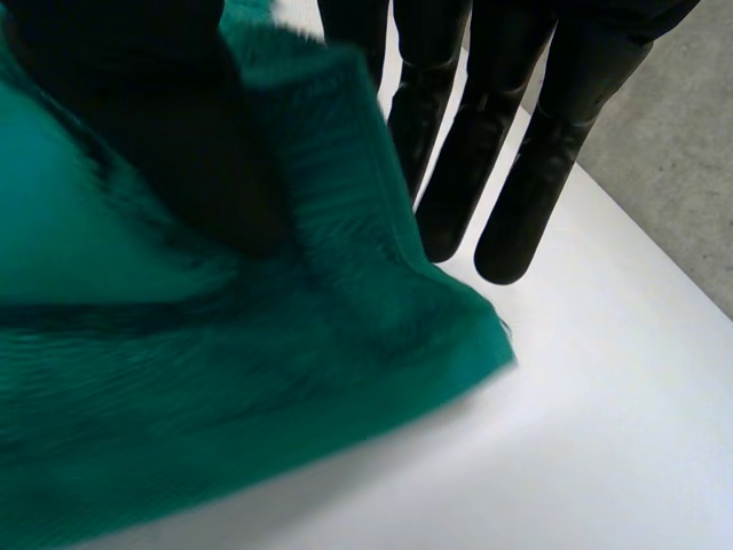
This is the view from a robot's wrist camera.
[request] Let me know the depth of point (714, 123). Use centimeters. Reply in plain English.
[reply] The z-distance from the camera to point (714, 123) is 45 cm.
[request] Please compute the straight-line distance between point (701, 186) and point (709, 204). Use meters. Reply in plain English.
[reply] The Euclidean distance from point (701, 186) to point (709, 204) measures 0.02 m.
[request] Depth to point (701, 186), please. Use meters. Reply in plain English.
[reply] Point (701, 186) has a depth from the camera of 0.46 m.
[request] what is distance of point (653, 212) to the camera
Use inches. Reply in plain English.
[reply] From the lens, point (653, 212) is about 20 in away.
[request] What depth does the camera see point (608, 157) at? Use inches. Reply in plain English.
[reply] Point (608, 157) appears at a camera distance of 21 in.
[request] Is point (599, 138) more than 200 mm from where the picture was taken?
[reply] yes
